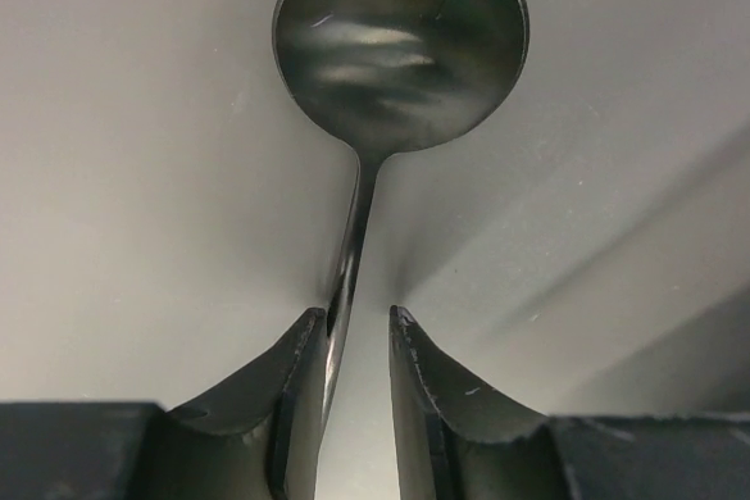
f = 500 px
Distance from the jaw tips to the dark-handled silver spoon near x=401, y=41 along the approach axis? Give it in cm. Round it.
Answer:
Looks like 2 cm.
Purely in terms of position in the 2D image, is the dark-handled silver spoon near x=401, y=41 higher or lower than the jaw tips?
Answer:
In the 2D image, the dark-handled silver spoon near x=401, y=41 appears higher than the jaw tips.
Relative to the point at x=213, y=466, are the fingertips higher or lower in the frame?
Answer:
In the frame, the fingertips appear higher than the point at x=213, y=466.
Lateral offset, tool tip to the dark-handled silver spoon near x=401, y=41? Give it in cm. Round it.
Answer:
Estimate: 1 cm to the right.
